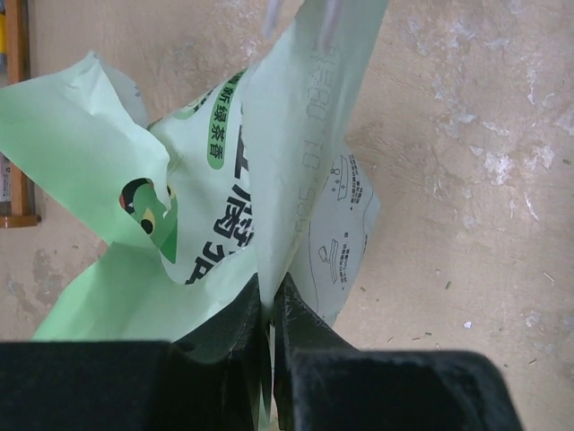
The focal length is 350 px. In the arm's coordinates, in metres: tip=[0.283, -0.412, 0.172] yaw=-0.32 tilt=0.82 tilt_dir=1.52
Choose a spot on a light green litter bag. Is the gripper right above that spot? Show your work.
Light green litter bag: pixel (202, 201)
Going straight down, the gripper lands at: (328, 239)
Gap right in the picture ~ -0.051 m
Gap up in the picture ~ 0.032 m
Picture right, in the arm's axes = (cos(yaw), sin(yaw)) = (cos(-0.32), sin(-0.32)) = (0.949, -0.315)
Picture up, in the arm's axes = (-sin(yaw), cos(yaw)) = (0.315, 0.949)
Move = gap right * picture right + gap up * picture up = -0.051 * (0.949, -0.315) + 0.032 * (0.315, 0.949) = (-0.038, 0.046) m
Target = tip + move = (0.283, -0.412) + (-0.038, 0.046) = (0.245, -0.366) m
Distance to move = sqrt((-0.038)**2 + 0.046**2) = 0.060 m
Lined up (within 0.02 m)? 0.060 >= 0.02, so no
